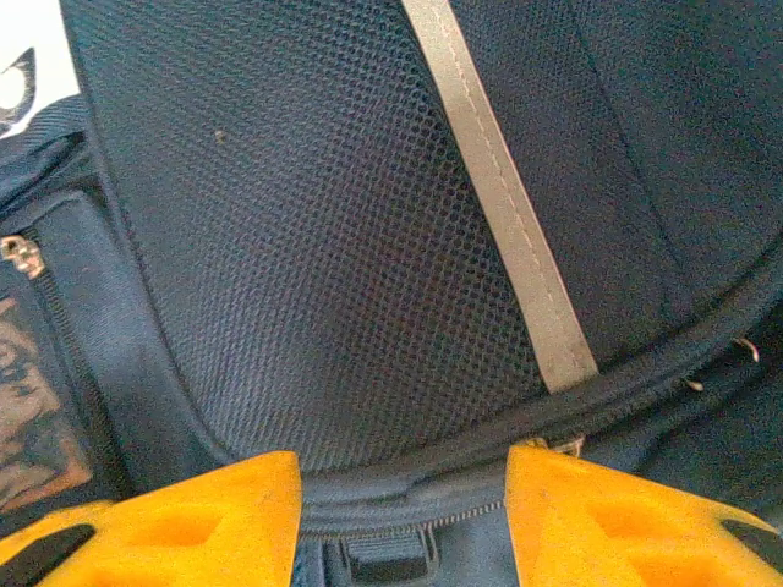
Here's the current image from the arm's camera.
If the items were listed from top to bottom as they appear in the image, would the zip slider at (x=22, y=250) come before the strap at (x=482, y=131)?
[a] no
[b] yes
a
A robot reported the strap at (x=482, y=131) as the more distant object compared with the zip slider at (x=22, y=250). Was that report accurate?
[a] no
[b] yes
a
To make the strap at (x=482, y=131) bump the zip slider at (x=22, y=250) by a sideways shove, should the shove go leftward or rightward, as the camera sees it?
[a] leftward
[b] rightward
a
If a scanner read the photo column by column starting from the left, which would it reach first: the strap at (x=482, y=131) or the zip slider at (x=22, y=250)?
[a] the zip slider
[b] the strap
a
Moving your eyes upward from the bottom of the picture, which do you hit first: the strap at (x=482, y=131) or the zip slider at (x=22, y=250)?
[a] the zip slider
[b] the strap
a
